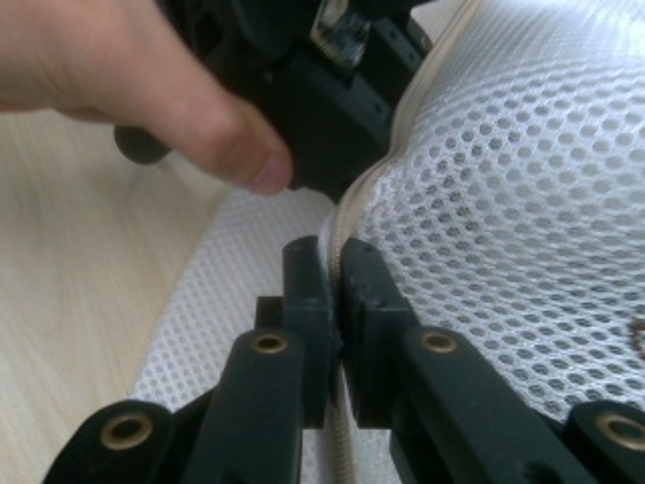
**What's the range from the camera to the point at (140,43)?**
About 3.9 inches

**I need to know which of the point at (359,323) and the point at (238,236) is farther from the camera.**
The point at (238,236)

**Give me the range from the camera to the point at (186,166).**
About 7.9 inches

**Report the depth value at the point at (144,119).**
About 4.2 inches

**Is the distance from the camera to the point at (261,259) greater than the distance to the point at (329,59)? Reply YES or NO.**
YES

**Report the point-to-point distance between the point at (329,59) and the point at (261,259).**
About 3.6 inches

